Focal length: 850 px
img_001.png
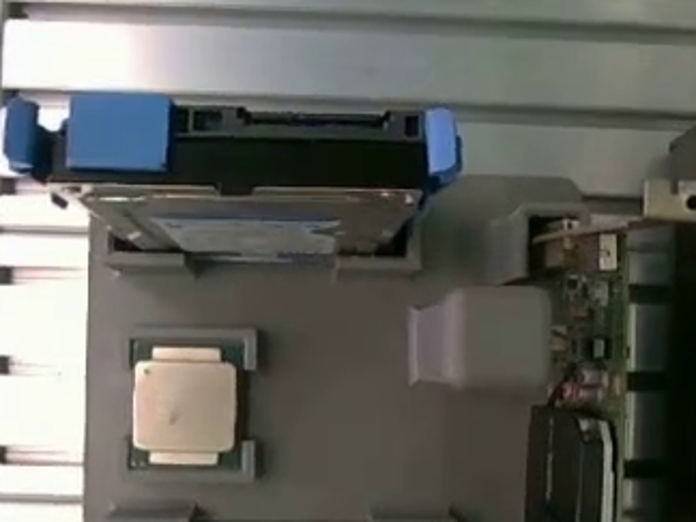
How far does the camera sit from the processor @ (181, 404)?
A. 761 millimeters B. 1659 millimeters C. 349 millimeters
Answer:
C. 349 millimeters
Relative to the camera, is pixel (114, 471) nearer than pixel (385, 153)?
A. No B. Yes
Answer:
A. No
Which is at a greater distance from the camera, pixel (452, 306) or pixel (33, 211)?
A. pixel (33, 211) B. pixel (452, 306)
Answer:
A. pixel (33, 211)
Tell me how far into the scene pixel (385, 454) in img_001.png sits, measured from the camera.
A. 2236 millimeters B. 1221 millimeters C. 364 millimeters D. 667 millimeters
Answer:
C. 364 millimeters
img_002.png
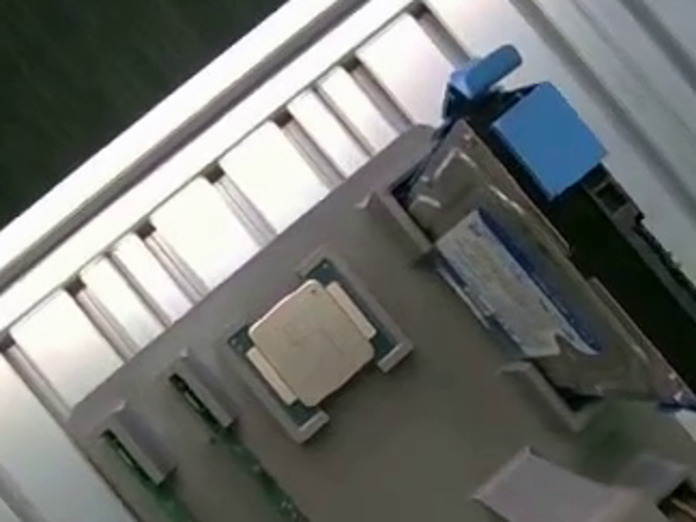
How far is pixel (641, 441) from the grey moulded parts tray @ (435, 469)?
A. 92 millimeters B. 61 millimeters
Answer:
A. 92 millimeters
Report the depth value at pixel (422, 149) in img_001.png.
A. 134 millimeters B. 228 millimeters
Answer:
B. 228 millimeters
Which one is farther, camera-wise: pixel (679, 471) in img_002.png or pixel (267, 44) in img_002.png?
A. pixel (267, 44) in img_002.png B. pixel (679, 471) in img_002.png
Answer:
A. pixel (267, 44) in img_002.png
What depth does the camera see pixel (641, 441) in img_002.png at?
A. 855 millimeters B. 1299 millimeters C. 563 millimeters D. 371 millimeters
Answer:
D. 371 millimeters
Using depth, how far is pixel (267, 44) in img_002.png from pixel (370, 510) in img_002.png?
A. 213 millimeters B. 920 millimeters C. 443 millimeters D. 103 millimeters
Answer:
A. 213 millimeters
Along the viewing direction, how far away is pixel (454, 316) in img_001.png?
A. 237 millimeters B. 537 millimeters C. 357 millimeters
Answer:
A. 237 millimeters
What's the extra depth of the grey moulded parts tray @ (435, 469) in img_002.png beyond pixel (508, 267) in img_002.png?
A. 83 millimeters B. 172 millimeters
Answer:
A. 83 millimeters
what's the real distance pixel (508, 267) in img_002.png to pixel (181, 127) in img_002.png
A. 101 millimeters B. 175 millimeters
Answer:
B. 175 millimeters
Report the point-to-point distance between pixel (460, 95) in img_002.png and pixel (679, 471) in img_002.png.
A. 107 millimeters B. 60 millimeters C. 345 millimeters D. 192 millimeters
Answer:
D. 192 millimeters
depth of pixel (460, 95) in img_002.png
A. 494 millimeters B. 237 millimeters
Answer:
B. 237 millimeters
